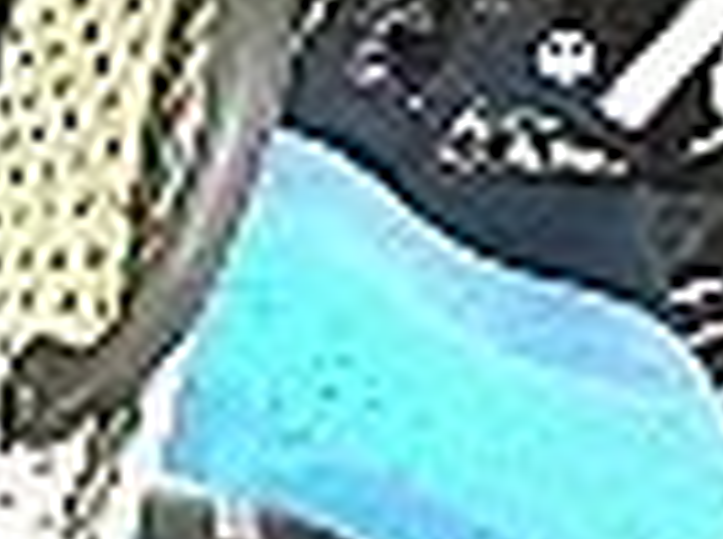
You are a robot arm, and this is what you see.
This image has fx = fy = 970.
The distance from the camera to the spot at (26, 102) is 31.7 cm.
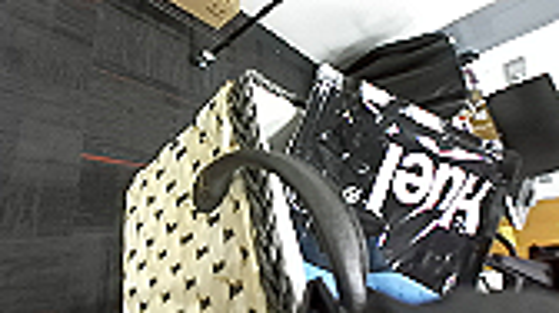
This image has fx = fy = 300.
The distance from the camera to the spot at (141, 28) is 124.0 cm.
